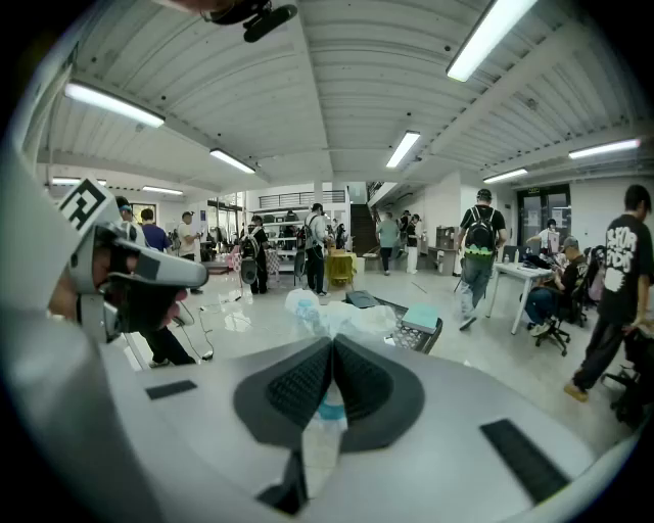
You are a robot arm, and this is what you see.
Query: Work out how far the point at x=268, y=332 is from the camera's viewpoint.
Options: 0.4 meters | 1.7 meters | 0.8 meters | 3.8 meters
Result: 1.7 meters
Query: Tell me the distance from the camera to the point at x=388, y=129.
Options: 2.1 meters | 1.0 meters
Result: 2.1 meters
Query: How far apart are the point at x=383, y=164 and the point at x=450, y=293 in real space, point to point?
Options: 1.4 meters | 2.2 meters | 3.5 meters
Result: 3.5 meters
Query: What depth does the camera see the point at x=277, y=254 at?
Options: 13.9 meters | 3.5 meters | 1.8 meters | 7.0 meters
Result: 3.5 meters
